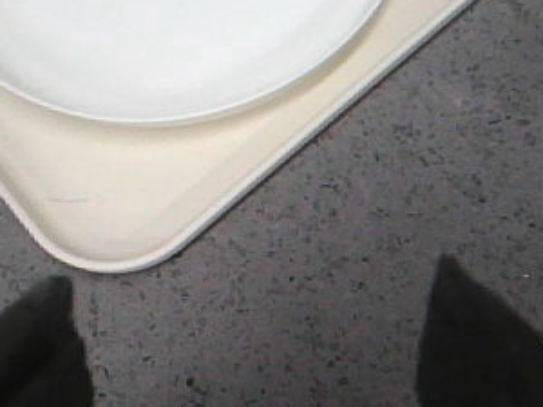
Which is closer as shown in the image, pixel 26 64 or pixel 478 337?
pixel 478 337

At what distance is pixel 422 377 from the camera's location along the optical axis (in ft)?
0.40

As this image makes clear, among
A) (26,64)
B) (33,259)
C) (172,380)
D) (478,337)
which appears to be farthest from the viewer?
(26,64)

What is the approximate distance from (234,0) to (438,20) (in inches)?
2.97

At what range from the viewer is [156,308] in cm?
28.8

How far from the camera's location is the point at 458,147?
0.30 meters

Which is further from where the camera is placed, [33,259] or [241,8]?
[241,8]

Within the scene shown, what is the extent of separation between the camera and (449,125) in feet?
0.99

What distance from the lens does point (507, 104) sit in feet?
1.00

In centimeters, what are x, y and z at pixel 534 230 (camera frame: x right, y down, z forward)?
(8.4, 0.8, 28.5)

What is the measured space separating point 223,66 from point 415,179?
0.262ft

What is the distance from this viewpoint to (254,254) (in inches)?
11.47

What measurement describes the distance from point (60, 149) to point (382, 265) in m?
0.12

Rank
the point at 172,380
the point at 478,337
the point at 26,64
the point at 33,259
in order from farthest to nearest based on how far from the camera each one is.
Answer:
the point at 26,64 → the point at 33,259 → the point at 172,380 → the point at 478,337

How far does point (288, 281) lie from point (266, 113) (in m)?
0.06

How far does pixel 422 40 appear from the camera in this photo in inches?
12.26

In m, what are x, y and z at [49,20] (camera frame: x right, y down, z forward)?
(-0.084, -0.069, 0.332)

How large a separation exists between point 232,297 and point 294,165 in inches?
1.97

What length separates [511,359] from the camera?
0.315ft

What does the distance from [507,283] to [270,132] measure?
9.2 cm

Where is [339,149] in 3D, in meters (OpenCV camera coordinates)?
(0.023, -0.019, 0.303)

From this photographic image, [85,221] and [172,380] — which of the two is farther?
[85,221]

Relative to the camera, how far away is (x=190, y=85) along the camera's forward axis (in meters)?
0.31
